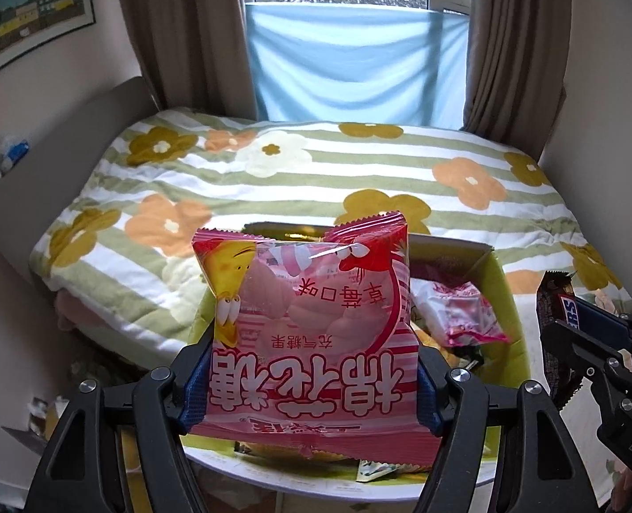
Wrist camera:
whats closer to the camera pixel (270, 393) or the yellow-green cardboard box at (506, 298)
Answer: Pixel (270, 393).
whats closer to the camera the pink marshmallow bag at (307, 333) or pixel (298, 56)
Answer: The pink marshmallow bag at (307, 333).
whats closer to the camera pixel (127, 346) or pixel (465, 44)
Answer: Pixel (127, 346).
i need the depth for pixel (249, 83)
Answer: 113.5 cm.
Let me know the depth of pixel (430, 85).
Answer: 111.9 cm.
